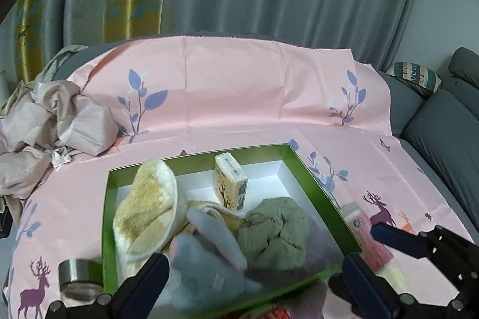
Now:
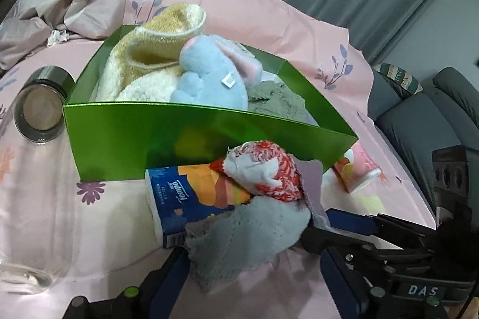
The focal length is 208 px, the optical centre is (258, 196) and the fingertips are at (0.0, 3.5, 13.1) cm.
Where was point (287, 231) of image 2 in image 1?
out of view
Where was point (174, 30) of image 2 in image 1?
[157, 196]
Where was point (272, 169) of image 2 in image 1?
out of view
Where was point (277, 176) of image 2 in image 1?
out of view
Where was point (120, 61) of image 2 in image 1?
[125, 237]
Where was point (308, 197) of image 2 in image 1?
out of view
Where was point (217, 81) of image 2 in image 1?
[208, 286]
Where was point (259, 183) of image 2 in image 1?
out of view
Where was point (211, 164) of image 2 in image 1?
out of view
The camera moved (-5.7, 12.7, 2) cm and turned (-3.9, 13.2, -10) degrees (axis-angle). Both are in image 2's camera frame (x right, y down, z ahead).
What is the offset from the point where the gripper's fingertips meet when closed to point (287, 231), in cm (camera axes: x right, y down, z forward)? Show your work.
In image 1: out of view, so can't triangulate
Depth ≈ 13.2 cm
Right of the camera = (x - centre x) × depth / focal length = (287 - 258) × 13.2 / 208 = 1.8 cm
Down from the camera = (y - centre y) × depth / focal length = (231 - 196) × 13.2 / 208 = 2.2 cm
From the fingertips = (right, down, depth) - fingertips = (1.8, 2.2, 13.2) - (0.0, 3.5, 13.1) = (1.8, -1.3, 0.1) cm
Would the fingertips close on that exact spot? maybe
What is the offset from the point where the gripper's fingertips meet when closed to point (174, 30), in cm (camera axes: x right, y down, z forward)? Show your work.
In image 1: (157, 196)
Lens distortion: too large to triangulate
Depth ≈ 13.9 cm
Right of the camera ≈ -8.0 cm
Down from the camera ≈ -15.9 cm
From the fingertips = (right, down, depth) - fingertips = (-8.0, -15.9, 13.9) - (0.0, 3.5, 13.1) = (-8.0, -19.4, 0.8) cm
Would the fingertips close on that exact spot? no
